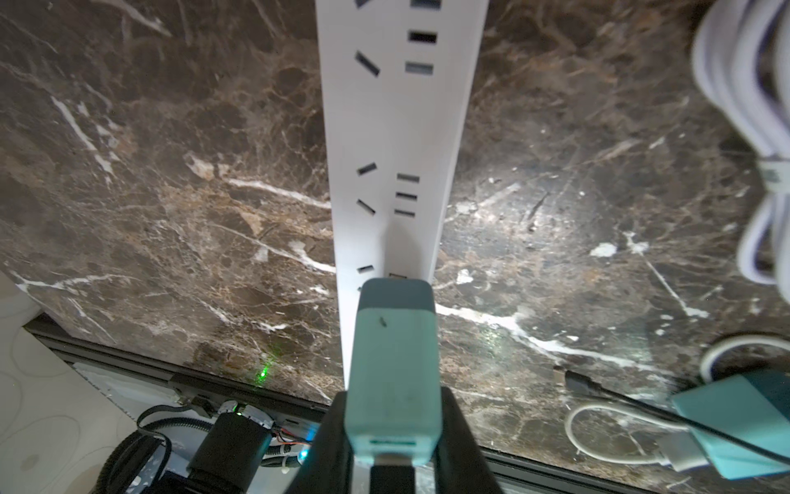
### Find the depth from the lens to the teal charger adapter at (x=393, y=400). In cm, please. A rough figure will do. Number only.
7

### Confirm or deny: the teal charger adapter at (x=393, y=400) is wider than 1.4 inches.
no

